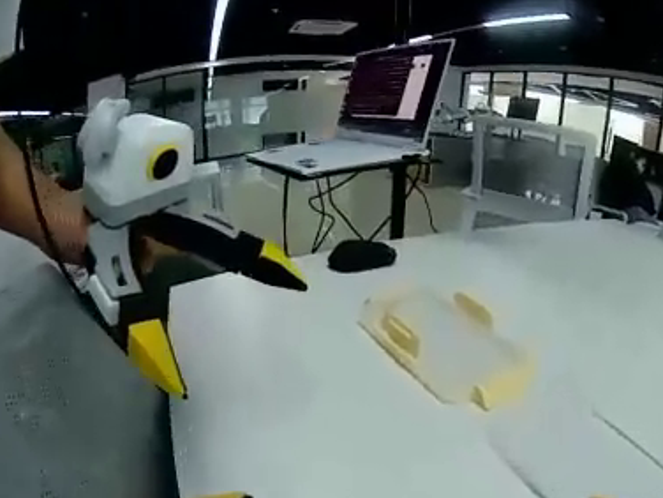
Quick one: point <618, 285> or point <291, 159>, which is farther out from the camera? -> Point <291, 159> is more distant.
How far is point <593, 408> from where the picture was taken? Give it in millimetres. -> Depth: 241mm.
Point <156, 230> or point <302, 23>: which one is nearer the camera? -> Point <156, 230> is in front.
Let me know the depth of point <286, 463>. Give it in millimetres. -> Depth: 233mm.
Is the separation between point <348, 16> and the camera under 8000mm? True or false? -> true
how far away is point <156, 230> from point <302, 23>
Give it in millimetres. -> Just about 4944mm.
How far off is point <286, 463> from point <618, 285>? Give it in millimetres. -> Approximately 549mm.
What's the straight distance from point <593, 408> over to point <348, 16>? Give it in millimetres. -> ~5065mm
